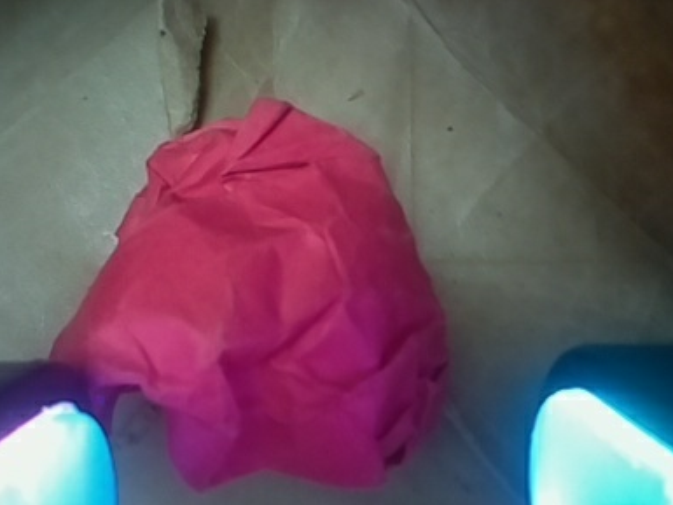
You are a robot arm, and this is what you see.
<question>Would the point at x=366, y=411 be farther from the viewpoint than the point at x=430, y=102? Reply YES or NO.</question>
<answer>NO</answer>
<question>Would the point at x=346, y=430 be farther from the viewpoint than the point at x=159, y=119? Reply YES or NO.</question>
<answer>NO</answer>
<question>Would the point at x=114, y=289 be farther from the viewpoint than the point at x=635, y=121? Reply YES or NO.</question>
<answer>NO</answer>
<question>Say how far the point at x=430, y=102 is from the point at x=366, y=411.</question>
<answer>7.0 cm</answer>
